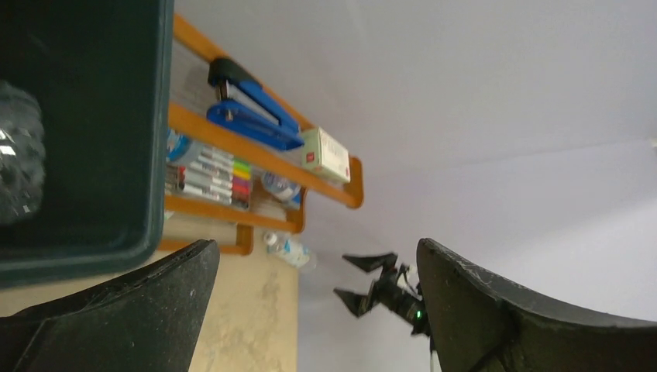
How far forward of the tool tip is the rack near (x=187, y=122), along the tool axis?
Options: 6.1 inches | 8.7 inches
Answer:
6.1 inches
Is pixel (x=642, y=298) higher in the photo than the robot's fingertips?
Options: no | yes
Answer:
no
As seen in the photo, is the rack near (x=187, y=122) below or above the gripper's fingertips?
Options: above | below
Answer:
above
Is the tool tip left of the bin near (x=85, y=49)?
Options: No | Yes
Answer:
No
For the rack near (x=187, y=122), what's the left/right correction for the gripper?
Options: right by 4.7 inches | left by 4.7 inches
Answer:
left by 4.7 inches
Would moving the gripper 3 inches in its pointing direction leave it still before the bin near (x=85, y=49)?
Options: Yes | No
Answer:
Yes
